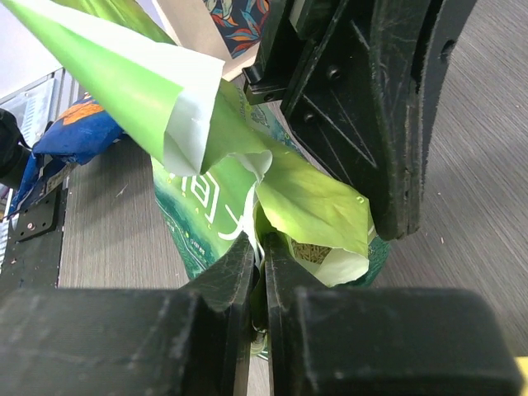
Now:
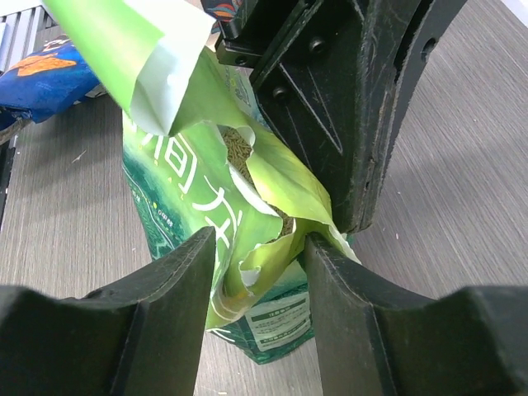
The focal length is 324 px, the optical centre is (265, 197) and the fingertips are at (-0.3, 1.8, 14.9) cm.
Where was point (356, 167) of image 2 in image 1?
[392, 180]
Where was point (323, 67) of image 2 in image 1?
[345, 88]
